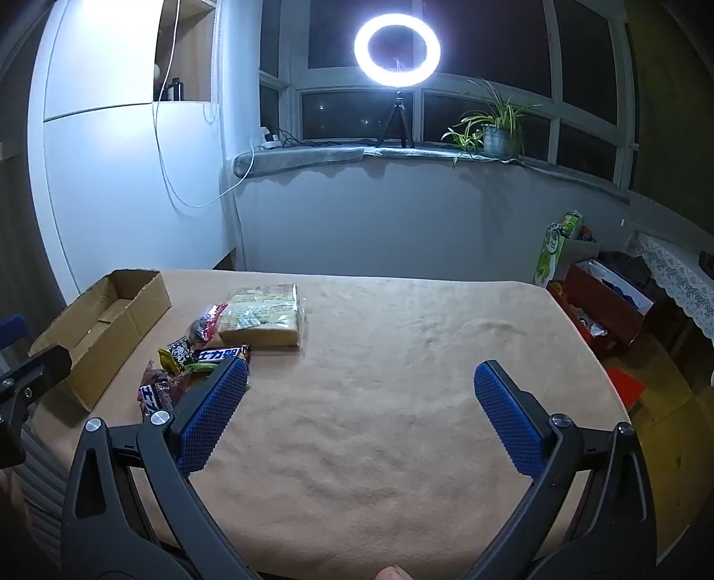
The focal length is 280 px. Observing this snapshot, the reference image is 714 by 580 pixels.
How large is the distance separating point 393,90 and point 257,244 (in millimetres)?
1128

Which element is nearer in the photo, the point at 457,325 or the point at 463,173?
the point at 457,325

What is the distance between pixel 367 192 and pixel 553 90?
1.509 m

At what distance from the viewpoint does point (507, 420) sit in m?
0.076

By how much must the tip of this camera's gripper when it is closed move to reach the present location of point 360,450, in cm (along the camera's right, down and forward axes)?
(0.1, 11.0, 7.8)

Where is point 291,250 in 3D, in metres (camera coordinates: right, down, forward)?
(-0.227, -0.109, 0.909)

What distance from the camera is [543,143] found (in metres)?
1.258

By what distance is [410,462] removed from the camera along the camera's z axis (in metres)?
0.195

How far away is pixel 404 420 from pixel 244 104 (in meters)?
1.089

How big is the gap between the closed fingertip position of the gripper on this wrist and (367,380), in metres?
0.167

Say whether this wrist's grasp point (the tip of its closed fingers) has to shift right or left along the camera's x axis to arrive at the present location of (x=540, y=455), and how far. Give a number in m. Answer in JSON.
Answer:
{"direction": "right", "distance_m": 0.050}

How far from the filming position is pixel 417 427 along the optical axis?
8.95 inches

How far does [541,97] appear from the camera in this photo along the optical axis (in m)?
1.102

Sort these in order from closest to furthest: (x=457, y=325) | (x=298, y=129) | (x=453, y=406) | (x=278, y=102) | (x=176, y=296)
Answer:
(x=453, y=406)
(x=457, y=325)
(x=176, y=296)
(x=278, y=102)
(x=298, y=129)

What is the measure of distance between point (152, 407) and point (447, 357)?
0.326 meters

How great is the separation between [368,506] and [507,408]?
161 millimetres

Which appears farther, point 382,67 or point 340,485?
point 382,67

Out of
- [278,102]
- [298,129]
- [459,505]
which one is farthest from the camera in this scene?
[298,129]

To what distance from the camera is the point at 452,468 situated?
185 mm

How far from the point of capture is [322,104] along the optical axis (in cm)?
132.1

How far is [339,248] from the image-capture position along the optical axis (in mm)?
889

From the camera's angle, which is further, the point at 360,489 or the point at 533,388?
the point at 533,388

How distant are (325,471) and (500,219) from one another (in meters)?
0.863

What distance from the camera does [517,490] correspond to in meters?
0.154

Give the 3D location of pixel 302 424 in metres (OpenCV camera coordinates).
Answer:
(-0.053, 0.133, 0.230)

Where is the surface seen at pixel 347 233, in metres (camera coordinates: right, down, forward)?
(-0.034, -0.156, 0.862)

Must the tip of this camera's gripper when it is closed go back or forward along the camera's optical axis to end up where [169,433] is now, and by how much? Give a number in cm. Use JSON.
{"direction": "back", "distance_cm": 7.2}
